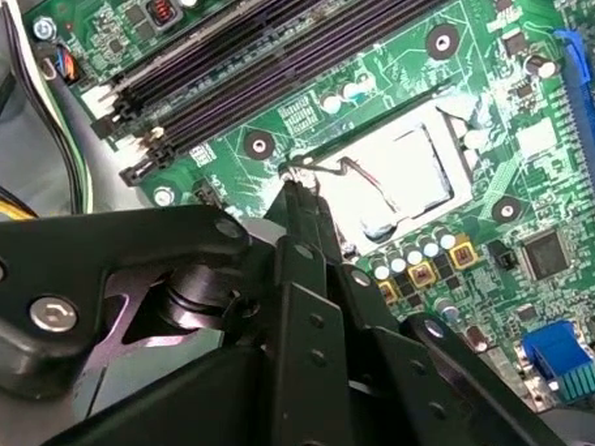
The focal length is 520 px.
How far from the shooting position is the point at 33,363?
0.064m

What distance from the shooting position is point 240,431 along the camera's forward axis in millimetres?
70

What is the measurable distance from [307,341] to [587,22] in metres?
0.173

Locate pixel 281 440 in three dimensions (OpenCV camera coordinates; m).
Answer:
(-0.002, 0.027, 0.064)

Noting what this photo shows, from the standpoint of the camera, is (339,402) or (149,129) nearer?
(339,402)

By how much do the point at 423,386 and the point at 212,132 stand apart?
0.439 feet

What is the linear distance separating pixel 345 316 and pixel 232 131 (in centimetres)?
10.8

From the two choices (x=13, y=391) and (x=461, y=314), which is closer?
(x=13, y=391)

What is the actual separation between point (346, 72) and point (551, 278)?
13.3 cm

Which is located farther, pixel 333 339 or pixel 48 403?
pixel 333 339

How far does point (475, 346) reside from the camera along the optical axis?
0.247 m

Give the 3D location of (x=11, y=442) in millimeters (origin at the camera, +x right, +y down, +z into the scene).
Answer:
(-37, 28, 62)

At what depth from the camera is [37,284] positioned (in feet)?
0.239

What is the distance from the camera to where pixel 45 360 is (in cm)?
6.5

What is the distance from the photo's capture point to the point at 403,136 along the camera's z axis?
0.661ft

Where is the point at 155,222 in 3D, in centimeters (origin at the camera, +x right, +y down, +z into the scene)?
(-2.9, 0.0, 10.3)

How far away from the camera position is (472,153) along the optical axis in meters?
0.211

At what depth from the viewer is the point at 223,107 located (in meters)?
0.191

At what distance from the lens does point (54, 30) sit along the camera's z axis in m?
0.176

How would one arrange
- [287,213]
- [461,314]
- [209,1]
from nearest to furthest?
[287,213], [209,1], [461,314]

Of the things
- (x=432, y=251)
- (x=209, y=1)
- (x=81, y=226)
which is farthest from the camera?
(x=432, y=251)

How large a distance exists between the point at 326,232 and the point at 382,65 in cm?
7.9

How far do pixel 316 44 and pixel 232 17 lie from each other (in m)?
0.030
